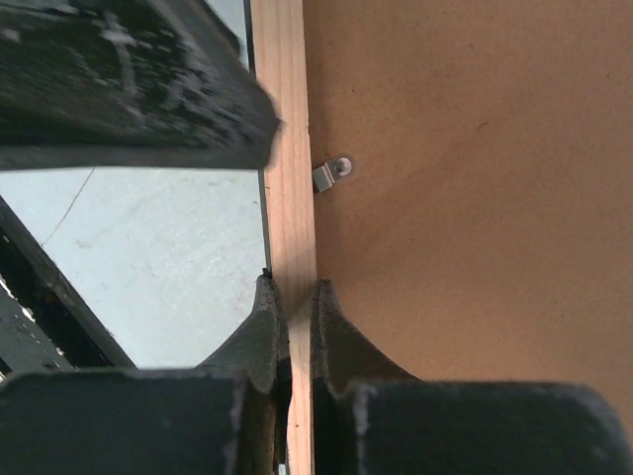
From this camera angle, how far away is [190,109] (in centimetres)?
7.1

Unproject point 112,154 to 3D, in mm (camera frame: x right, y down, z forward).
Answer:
(-34, -14, 69)

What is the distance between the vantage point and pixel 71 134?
6.5cm

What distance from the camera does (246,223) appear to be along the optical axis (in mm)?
239

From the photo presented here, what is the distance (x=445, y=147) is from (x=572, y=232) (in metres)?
0.082

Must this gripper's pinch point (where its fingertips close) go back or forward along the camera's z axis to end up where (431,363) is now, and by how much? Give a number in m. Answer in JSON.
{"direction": "forward", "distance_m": 0.058}

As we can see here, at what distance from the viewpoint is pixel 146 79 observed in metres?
0.067

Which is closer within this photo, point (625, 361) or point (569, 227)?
point (569, 227)

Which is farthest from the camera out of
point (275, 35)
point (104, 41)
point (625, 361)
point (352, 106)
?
point (625, 361)

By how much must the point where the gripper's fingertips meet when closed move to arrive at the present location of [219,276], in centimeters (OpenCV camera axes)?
(-5.2, 0.6, 10.0)

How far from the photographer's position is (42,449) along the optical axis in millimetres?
29

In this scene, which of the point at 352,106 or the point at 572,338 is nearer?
the point at 352,106

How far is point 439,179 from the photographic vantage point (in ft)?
0.628

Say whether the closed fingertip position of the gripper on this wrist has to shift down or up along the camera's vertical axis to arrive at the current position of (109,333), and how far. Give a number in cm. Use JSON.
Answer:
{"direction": "down", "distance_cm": 4.4}

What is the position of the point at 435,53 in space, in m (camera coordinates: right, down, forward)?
(0.050, -0.077, 0.180)

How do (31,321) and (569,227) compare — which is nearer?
(569,227)

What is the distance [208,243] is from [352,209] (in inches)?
3.95

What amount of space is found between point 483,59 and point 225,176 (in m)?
0.138

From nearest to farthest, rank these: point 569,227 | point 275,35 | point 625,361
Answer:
point 275,35, point 569,227, point 625,361

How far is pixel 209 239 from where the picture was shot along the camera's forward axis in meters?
0.243

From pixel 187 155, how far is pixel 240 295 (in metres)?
0.186

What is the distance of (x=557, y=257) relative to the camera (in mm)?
214

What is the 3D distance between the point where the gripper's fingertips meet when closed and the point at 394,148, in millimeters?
75

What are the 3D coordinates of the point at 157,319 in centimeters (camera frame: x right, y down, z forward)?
(-9.8, 5.0, 25.9)

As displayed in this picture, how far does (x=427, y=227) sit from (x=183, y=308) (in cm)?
15.3

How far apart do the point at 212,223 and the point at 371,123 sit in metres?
0.109

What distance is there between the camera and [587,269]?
219 mm
